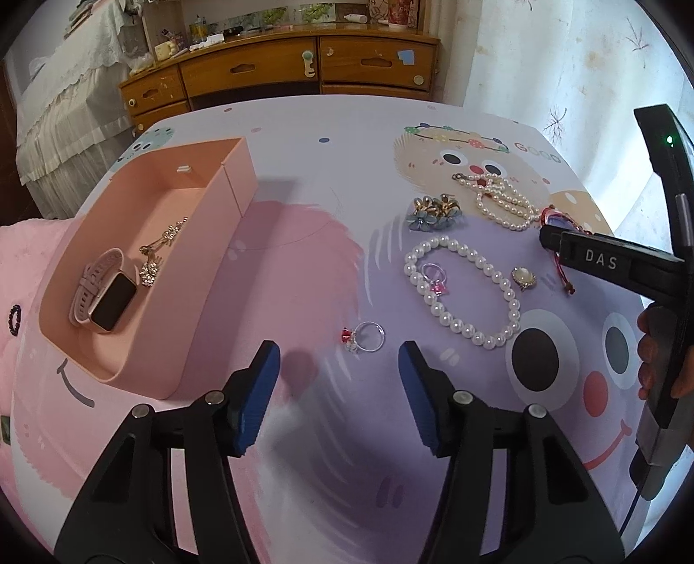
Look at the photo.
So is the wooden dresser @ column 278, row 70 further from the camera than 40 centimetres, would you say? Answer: yes
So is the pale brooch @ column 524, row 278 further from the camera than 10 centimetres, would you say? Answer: yes
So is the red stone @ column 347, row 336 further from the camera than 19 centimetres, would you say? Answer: no
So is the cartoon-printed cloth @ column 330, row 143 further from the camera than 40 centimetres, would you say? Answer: no
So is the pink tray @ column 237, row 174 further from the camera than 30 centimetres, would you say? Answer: no
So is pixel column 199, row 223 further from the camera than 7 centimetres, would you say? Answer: yes
